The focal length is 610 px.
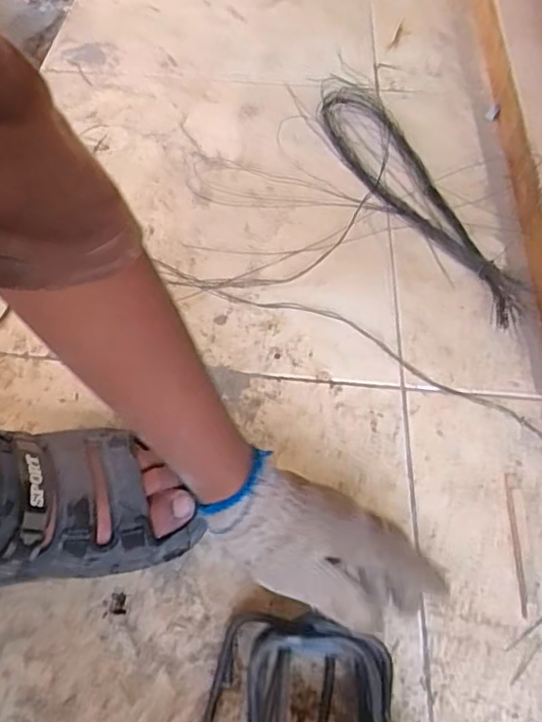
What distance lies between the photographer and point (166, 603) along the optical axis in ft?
1.552

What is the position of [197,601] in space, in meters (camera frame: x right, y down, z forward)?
(-0.057, 0.183, 0.475)

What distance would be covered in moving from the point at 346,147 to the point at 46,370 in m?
0.467

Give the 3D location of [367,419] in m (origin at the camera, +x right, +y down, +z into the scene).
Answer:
(0.088, 0.053, 0.570)

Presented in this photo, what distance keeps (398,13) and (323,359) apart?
68.4cm

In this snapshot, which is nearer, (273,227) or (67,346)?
(67,346)

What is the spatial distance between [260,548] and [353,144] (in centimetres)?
56.6

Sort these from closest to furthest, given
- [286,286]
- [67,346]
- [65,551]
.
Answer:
[67,346] < [65,551] < [286,286]

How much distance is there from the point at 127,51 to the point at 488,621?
0.883 meters

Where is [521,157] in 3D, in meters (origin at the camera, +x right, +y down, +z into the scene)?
(0.288, -0.237, 0.712)

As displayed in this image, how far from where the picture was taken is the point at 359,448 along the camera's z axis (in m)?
0.553

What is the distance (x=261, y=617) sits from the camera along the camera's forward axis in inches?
18.35

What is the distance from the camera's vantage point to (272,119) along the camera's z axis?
77.8cm

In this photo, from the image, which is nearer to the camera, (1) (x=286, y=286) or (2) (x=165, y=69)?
(1) (x=286, y=286)

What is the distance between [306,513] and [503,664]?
0.201m

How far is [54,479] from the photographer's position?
1.465 ft

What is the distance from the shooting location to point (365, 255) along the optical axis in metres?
0.675

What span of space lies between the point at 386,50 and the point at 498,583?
77.7 centimetres

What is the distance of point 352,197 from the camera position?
0.712m

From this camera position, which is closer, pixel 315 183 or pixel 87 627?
pixel 87 627

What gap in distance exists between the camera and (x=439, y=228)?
0.696 meters

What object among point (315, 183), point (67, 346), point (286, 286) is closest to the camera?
point (67, 346)

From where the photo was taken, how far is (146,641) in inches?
17.96
